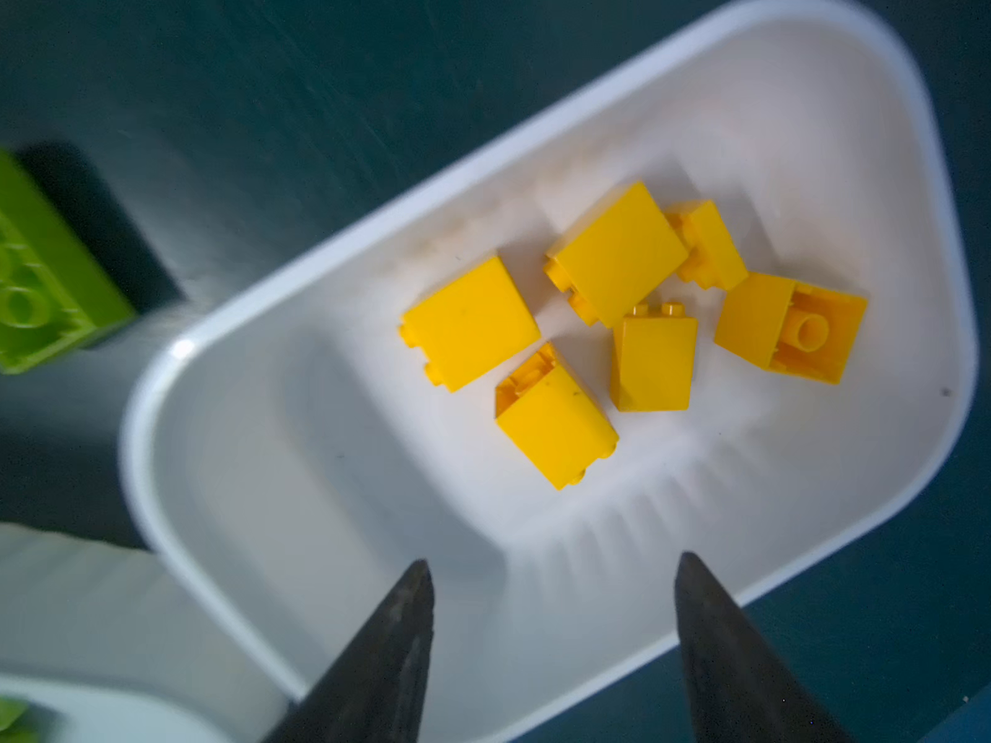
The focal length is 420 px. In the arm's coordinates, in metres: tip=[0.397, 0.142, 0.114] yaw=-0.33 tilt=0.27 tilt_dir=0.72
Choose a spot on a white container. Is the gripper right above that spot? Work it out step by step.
White container: pixel (938, 192)
Where the gripper would land: (518, 445)
Gap right in the image: about 0.119 m
Gap up in the image: about 0.083 m
Image right, in the arm's axes = (cos(yaw), sin(yaw)) = (cos(-0.33), sin(-0.33)) = (0.946, -0.324)
Image up, in the arm's axes = (-sin(yaw), cos(yaw)) = (0.324, 0.946)
Move = gap right * image right + gap up * image up = 0.119 * (0.946, -0.324) + 0.083 * (0.324, 0.946) = (0.139, 0.040) m
Target = tip + move = (0.397, 0.142) + (0.139, 0.040) = (0.536, 0.182) m
Distance to move = sqrt(0.139^2 + 0.040^2) = 0.145 m
Lined up (within 0.02 m)? 0.145 >= 0.02, so no
